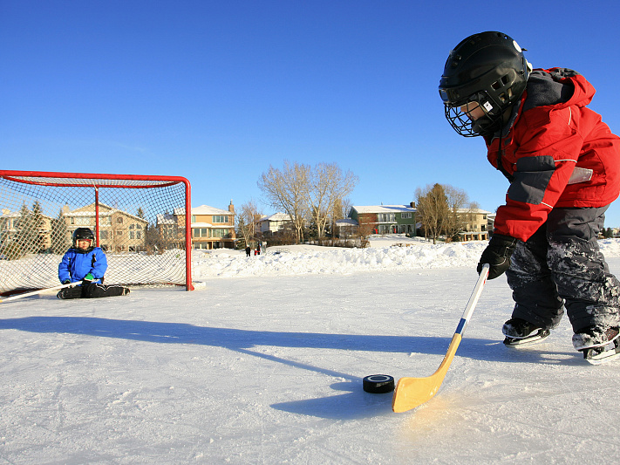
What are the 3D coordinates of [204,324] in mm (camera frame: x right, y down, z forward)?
(-721, 632, 2822)

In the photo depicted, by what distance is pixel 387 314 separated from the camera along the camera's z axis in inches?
118

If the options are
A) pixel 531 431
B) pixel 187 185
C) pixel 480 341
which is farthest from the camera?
pixel 187 185

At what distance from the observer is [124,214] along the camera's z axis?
736 cm

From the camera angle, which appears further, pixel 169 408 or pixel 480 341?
pixel 480 341

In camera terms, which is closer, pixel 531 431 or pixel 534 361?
pixel 531 431

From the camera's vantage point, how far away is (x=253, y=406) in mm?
1342

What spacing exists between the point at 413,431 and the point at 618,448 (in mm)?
484

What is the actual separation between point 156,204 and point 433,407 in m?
5.94

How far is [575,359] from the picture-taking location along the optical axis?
1.79m

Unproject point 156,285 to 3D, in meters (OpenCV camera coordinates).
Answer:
(-2.12, 0.74, 5.71)

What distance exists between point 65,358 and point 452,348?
180 cm

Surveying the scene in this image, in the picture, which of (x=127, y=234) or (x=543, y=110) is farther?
(x=127, y=234)

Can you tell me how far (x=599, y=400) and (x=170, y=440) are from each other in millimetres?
1313

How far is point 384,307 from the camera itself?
3327 millimetres

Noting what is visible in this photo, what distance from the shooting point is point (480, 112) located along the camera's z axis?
180 cm

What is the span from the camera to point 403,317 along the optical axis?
113 inches

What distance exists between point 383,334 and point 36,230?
5.67m

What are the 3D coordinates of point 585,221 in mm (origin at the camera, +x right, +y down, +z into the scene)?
(1171, -48, 1771)

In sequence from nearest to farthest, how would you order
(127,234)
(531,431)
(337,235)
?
(531,431), (127,234), (337,235)

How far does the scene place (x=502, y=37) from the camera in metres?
1.80

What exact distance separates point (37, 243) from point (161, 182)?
195cm

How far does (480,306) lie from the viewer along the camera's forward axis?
322cm
